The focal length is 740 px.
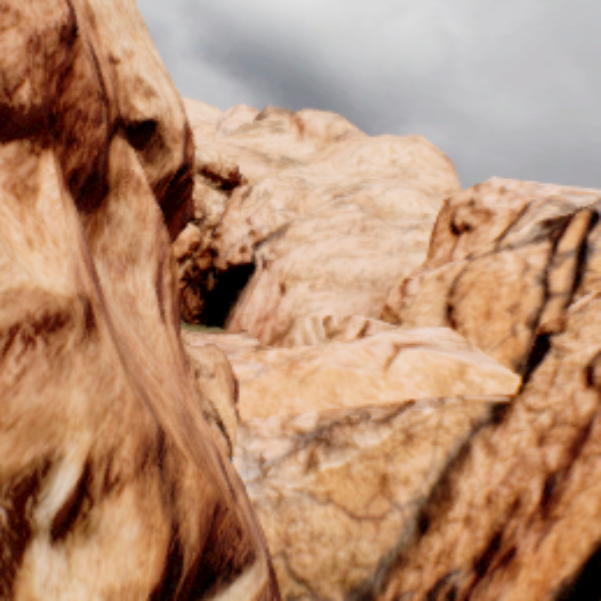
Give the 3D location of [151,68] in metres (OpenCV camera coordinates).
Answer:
(-1.85, -2.89, 8.73)

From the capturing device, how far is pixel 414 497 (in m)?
16.8

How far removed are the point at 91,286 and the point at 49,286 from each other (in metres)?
0.69

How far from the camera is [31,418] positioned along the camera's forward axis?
13.0 ft

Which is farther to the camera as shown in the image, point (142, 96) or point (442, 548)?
point (442, 548)

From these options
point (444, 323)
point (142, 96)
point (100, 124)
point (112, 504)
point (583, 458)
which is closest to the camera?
point (112, 504)

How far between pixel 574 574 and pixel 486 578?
2.51 m

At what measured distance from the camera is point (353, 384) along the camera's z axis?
24.0 m

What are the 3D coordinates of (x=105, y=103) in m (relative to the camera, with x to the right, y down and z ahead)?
(-1.71, -1.73, 6.16)

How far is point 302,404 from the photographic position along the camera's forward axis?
2357 centimetres

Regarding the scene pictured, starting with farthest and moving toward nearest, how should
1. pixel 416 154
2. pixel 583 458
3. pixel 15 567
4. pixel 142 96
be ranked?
pixel 416 154 → pixel 583 458 → pixel 142 96 → pixel 15 567

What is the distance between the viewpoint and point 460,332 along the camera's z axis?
2692cm

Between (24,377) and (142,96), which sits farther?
(142,96)

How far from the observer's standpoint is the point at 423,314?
93.9 ft

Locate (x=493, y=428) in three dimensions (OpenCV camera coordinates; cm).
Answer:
(398, 252, 1672)

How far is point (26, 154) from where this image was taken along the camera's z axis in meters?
4.47

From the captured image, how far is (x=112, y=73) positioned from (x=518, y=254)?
21596 mm

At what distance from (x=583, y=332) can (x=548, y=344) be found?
106cm

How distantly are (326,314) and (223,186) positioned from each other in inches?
691

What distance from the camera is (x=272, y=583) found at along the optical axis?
23.0 ft

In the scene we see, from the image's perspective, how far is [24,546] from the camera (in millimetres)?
3929

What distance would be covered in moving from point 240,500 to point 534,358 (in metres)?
12.1
